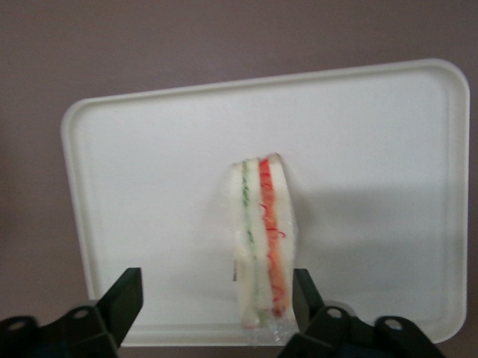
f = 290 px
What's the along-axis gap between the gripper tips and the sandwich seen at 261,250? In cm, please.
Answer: About 11.3 centimeters.
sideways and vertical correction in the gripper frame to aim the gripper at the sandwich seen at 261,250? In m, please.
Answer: Right by 0.033 meters / down by 0.032 meters.
